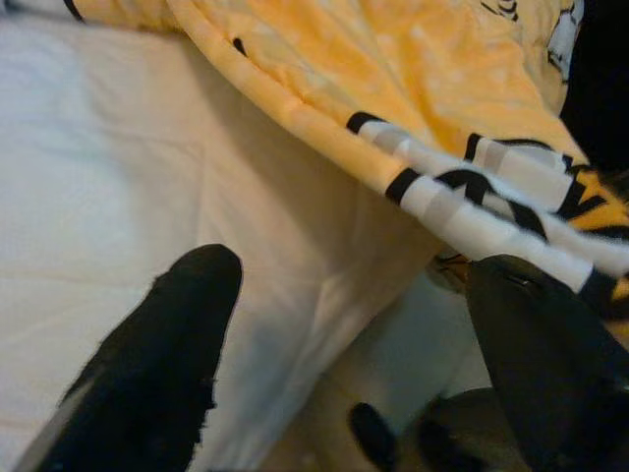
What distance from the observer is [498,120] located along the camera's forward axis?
9.33 inches

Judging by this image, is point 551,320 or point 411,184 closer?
point 551,320

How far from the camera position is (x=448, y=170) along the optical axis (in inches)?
5.31

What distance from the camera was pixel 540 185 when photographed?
0.195 m

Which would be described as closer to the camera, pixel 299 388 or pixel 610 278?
pixel 610 278

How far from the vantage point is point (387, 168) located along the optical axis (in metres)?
0.142

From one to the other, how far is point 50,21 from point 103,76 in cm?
6.9

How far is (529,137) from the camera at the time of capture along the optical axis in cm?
23.1

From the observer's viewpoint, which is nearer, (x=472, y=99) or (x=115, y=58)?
(x=472, y=99)

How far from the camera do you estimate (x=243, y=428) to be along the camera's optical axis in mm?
262

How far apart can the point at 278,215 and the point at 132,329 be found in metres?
0.214

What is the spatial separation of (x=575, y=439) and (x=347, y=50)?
219 mm

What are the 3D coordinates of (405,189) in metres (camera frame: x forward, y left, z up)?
(0.137, -0.030, 0.016)

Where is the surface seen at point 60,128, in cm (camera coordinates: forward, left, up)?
(26.2, 17.0, 7.1)

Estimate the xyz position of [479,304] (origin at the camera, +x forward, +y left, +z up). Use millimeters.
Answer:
(94, -38, -16)

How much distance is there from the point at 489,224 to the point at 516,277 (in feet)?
0.132

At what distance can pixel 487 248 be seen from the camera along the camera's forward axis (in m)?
0.118

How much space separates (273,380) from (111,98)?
0.747ft

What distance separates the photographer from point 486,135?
22.5 cm

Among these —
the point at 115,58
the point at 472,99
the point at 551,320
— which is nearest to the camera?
the point at 551,320

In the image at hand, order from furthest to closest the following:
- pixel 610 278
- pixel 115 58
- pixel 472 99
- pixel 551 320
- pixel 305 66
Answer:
pixel 115 58 > pixel 472 99 > pixel 305 66 > pixel 610 278 > pixel 551 320

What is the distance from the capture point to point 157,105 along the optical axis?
28.8 centimetres

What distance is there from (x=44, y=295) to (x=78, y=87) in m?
0.155
